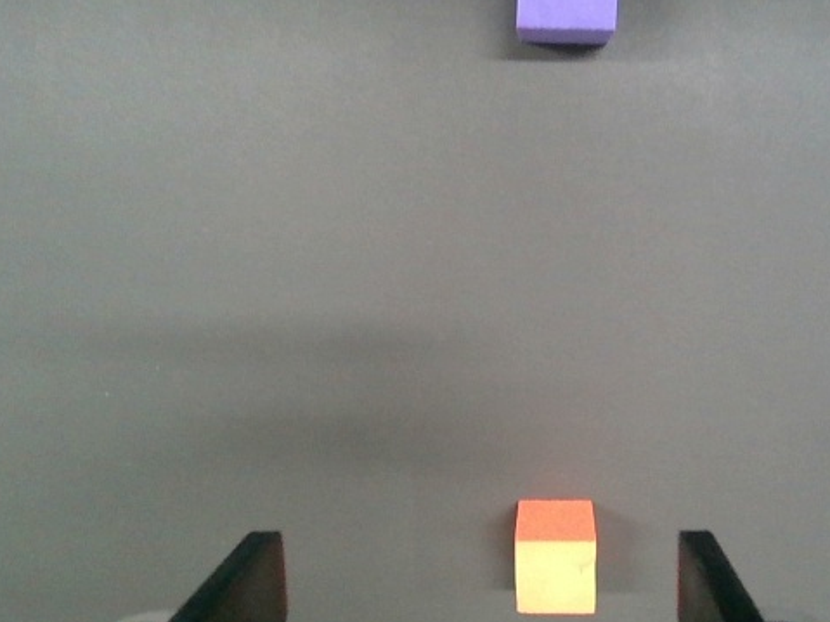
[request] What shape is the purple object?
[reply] A rectangular block
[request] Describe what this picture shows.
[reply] A plain grey surface with a purple block at the top edge and an orange and yellow block near the bottom, between two dark gripper fingers.
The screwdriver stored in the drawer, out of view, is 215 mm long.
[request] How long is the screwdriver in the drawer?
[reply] 215 mm
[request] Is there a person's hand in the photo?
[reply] No, there isn't.
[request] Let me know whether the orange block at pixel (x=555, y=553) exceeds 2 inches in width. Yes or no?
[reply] Yes
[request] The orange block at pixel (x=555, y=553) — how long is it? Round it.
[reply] Approximately 3 inches
